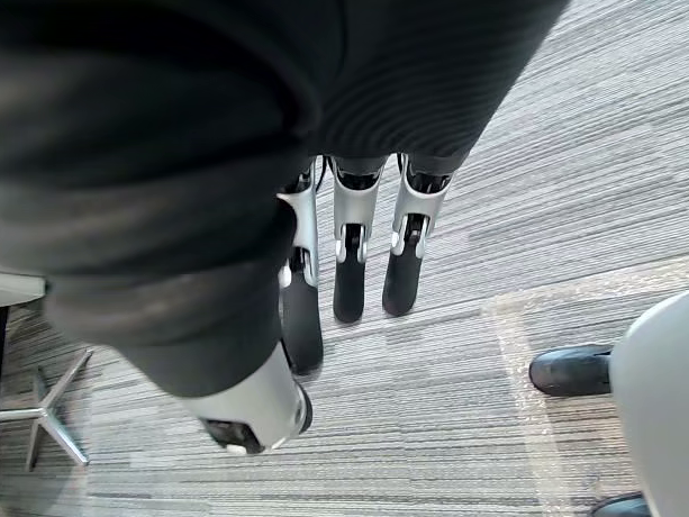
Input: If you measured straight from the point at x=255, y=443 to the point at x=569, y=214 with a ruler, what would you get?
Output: 23.4 in
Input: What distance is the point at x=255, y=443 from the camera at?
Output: 3.3 in
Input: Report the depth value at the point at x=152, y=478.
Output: 32.9 in
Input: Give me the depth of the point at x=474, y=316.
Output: 22.3 in
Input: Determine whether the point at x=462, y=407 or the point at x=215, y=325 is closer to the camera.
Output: the point at x=215, y=325
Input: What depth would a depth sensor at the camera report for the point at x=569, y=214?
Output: 21.1 in
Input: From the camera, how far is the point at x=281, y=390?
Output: 3.3 in
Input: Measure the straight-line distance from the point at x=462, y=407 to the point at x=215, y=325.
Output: 22.8 in
